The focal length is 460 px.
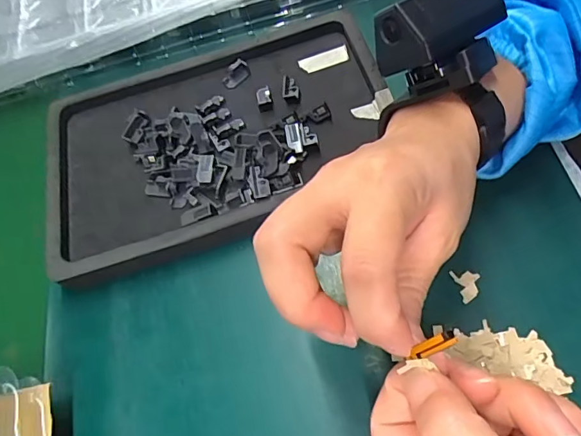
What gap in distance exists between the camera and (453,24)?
20.5 centimetres

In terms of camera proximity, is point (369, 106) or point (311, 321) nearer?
point (311, 321)

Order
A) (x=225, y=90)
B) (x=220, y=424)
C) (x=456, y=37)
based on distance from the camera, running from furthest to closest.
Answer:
(x=225, y=90)
(x=220, y=424)
(x=456, y=37)

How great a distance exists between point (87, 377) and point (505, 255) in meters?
0.260

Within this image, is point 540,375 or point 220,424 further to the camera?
point 220,424

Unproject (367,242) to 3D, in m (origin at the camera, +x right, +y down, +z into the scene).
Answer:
(0.026, 0.008, 0.152)

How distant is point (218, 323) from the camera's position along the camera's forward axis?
291mm

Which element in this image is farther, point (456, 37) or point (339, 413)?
point (339, 413)

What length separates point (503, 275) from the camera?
265 millimetres

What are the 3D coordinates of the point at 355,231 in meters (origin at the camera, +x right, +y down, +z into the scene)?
(0.023, 0.004, 0.158)

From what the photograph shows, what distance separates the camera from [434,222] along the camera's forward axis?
0.602 feet

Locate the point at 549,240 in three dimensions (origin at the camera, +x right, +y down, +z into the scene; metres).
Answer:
(0.155, 0.013, 0.264)

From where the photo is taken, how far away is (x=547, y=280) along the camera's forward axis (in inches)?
10.15

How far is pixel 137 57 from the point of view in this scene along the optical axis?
39.5 centimetres

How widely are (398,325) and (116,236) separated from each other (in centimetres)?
22.8

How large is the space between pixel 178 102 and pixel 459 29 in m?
0.228

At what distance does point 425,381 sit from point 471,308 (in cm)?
11.7

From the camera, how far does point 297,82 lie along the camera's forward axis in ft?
1.130

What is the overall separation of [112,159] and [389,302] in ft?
0.868

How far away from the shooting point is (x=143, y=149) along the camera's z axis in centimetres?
34.1

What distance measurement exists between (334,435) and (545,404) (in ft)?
0.422

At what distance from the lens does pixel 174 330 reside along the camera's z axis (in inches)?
11.63

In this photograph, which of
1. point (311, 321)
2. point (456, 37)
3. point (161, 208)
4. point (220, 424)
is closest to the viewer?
point (311, 321)
